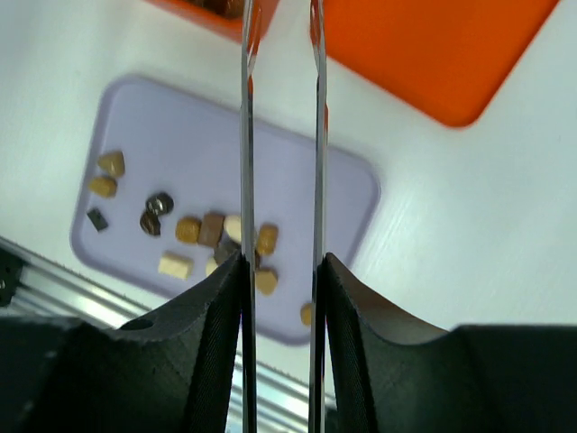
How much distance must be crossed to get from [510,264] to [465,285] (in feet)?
0.164

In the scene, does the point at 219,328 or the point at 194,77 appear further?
the point at 194,77

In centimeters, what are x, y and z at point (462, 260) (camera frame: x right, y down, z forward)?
(18.4, 4.7, 37.2)

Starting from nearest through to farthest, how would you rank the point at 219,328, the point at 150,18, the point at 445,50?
the point at 219,328, the point at 445,50, the point at 150,18

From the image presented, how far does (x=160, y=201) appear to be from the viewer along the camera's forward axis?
1.238ft

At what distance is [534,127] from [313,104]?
217 mm

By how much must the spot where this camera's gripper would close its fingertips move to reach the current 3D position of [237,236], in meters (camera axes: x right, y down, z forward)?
(-0.053, 0.004, 0.228)

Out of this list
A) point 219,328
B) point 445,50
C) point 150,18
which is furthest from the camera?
point 150,18

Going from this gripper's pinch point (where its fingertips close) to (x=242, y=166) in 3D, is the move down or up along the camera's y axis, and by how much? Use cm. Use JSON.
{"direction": "up", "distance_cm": 7.0}

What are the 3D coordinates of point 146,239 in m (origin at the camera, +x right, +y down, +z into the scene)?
(-0.163, 0.027, 0.401)

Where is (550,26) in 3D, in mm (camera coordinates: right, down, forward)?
(240, -175, 323)

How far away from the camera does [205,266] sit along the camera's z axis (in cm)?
40.1

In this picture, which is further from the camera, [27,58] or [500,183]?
[27,58]

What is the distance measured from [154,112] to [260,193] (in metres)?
0.141

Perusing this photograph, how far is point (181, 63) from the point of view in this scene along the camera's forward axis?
36.2cm

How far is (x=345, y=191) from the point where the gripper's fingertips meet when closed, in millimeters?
232

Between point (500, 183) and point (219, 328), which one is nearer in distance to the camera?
point (219, 328)

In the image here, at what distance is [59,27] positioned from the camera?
36.7 cm

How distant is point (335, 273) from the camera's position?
12.0 centimetres

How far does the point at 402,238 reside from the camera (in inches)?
14.73

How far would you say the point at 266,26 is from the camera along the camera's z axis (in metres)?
0.346

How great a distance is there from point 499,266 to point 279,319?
0.244m

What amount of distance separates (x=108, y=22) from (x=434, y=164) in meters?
0.365

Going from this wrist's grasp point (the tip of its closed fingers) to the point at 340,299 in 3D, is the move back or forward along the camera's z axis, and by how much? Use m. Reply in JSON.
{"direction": "back", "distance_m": 0.052}

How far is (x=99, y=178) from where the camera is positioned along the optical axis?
0.379 metres

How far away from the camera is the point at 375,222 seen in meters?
0.373

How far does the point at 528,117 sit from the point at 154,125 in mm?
378
